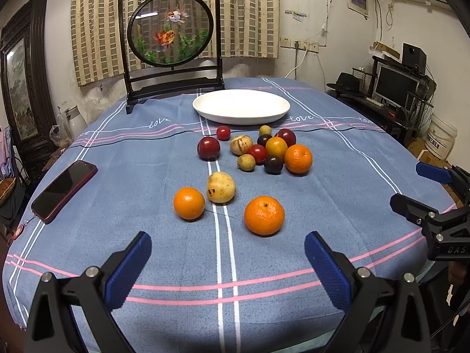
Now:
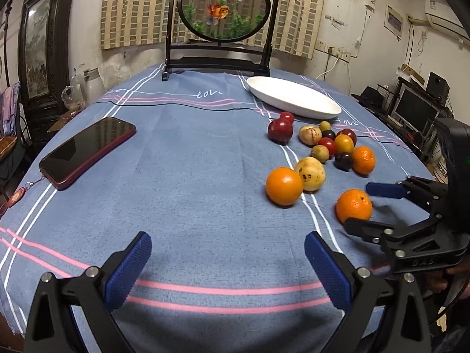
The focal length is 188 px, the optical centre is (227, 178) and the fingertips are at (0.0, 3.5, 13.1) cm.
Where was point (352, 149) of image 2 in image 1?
[283, 151]
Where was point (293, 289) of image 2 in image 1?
[174, 289]
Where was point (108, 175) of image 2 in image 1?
[75, 210]
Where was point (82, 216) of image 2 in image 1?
[58, 240]
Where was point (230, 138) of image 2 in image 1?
[163, 165]
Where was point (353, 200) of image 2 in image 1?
[255, 208]
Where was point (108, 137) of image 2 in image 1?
[76, 179]
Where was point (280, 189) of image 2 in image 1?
[180, 208]
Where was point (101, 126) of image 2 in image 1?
[71, 169]
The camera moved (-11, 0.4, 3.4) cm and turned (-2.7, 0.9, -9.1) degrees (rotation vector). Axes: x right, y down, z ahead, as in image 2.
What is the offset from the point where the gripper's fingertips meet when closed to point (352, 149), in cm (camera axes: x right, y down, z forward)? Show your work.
In image 1: (283, 151)
Lens distortion: too large to triangulate
Depth: about 25.3 cm
Right of the camera: about 20.2 cm
Down from the camera: about -4.7 cm
From the fingertips = (right, down, depth) - fingertips = (20.2, -4.7, 25.3) - (0.0, 3.5, 13.1) = (20.2, -8.2, 12.2) cm
Is that point where the fingertips would close? no
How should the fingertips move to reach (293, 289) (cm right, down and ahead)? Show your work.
In image 1: (174, 289)
Lens distortion: too large to triangulate
Depth: about 11.2 cm
Right of the camera: about 4.8 cm
Down from the camera: about 8.0 cm
From the fingertips = (right, down, depth) - fingertips = (4.8, 8.0, 11.2) - (0.0, 3.5, 13.1) = (4.8, 4.5, -1.9) cm
Is that point where the fingertips would close? no
